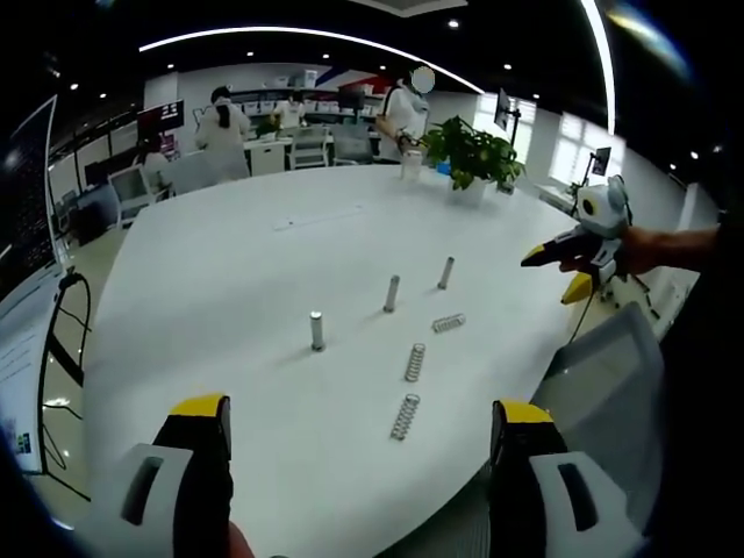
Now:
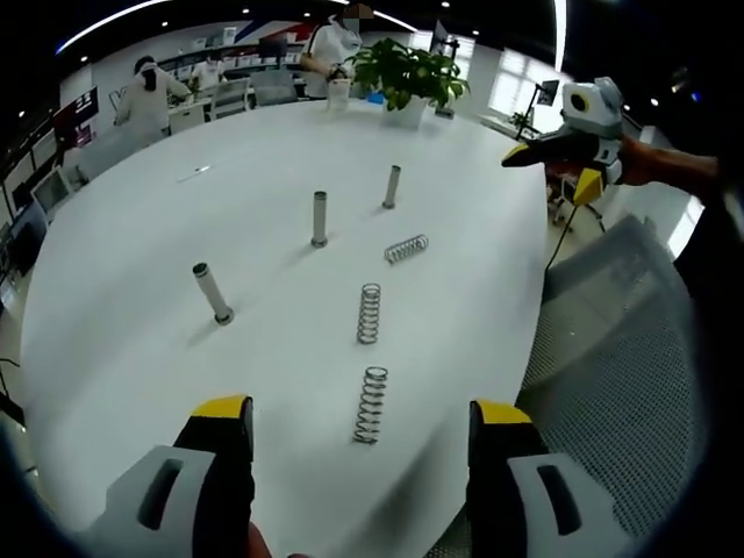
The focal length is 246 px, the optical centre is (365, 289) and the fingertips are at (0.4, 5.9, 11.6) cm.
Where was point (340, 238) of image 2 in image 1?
[403, 307]
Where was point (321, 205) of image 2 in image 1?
[394, 287]
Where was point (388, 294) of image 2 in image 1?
[430, 352]
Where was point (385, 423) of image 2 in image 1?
[413, 429]
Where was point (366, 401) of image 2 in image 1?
[403, 415]
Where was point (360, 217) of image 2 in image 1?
[421, 293]
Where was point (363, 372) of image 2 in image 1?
[403, 397]
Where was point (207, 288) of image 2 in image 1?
[317, 328]
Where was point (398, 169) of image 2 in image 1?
[452, 260]
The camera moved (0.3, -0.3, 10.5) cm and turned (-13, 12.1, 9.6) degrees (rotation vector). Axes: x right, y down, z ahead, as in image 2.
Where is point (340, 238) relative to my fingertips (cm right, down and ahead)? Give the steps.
Same point in image 1: (403, 307)
Lens distortion: too large to triangulate
Depth ≈ 25.4 cm
Right of the camera ≈ -2.7 cm
Down from the camera ≈ -5.4 cm
Offset = (right, down, depth) - fingertips = (-2.7, -5.4, 25.4) - (0.4, 5.9, 11.6) = (-3.1, -11.3, 13.8) cm
Between the fingers? no
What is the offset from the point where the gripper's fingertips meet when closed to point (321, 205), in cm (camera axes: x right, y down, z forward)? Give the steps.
Same point in image 1: (394, 287)
Lens distortion: too large to triangulate
Depth ≈ 20.6 cm
Right of the camera ≈ -3.9 cm
Down from the camera ≈ -7.5 cm
Offset = (right, down, depth) - fingertips = (-3.9, -7.5, 20.6) - (0.4, 5.9, 11.6) = (-4.3, -13.4, 9.0) cm
Between the fingers? no
